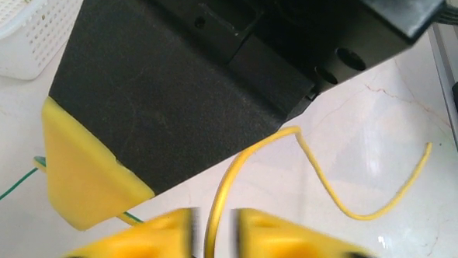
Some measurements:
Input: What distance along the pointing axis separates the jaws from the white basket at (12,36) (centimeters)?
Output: Projected onto the approach axis, the distance from the fingertips to the white basket at (12,36) comes to 24.7 centimeters.
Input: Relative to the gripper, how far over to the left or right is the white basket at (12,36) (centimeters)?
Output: The sideways correction needed to align the end effector with the white basket at (12,36) is 21.0 centimeters to the left.
